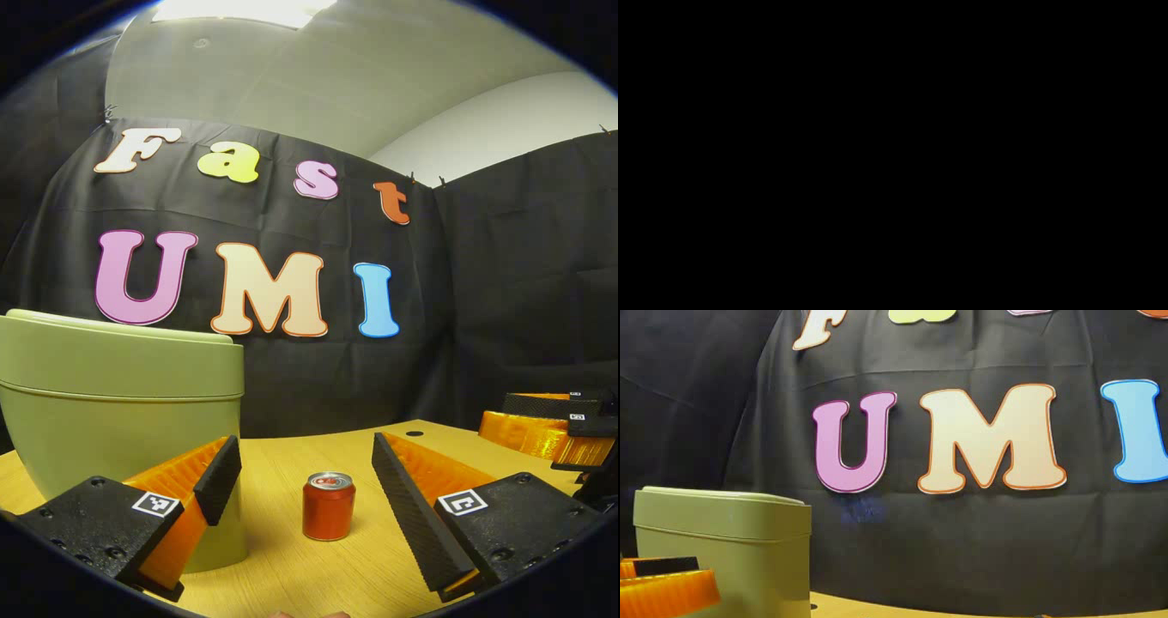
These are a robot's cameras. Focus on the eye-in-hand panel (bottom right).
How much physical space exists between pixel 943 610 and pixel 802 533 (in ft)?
1.67

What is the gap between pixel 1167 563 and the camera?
19.01 inches

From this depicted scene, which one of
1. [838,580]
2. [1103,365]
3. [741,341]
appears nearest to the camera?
[1103,365]

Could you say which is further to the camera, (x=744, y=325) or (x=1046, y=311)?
(x=744, y=325)

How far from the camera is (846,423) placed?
37.98 inches

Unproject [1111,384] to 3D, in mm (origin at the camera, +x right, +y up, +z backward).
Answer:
(516, 231, -637)

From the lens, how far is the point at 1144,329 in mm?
623

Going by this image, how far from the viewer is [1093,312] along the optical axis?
71.2 cm

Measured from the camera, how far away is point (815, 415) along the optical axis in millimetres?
1032

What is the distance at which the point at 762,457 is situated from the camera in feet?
3.52

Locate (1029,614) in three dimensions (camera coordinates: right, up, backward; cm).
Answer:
(29.0, -38.6, -60.8)

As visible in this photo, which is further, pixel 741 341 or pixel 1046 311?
pixel 741 341

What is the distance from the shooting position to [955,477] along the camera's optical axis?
0.77m

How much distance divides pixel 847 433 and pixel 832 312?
665 mm

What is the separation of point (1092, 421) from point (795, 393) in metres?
0.95

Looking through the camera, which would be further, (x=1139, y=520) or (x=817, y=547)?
(x=817, y=547)

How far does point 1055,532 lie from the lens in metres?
0.62

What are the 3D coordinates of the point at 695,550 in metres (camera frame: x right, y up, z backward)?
(-0.202, -0.092, -0.267)

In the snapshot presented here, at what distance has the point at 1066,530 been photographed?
0.61m

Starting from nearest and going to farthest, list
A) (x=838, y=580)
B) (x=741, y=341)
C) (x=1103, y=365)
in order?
(x=1103, y=365), (x=838, y=580), (x=741, y=341)

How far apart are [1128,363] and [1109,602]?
67.2 cm

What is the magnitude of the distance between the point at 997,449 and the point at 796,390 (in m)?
0.75

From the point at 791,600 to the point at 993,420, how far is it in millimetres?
642
